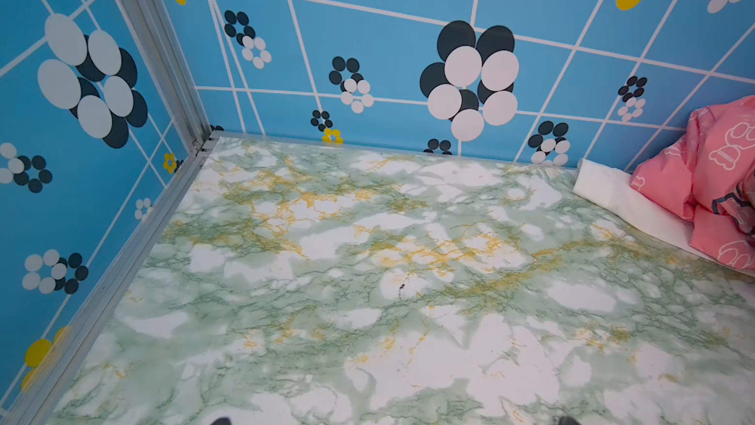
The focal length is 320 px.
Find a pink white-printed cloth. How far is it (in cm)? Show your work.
Position in the image: (702, 178)
Opposite edges: (707, 107), (708, 255)
Span in the image = sqrt((708 - 707)^2 + (255 - 107)^2) = 148 px
True span ≈ 20.9 cm
Distance from the camera = focal length * true span / span in the image = 320 * 20.9 / 148 = 45.2 cm
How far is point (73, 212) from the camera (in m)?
0.379
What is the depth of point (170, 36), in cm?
45.5
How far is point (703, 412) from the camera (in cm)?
34.2
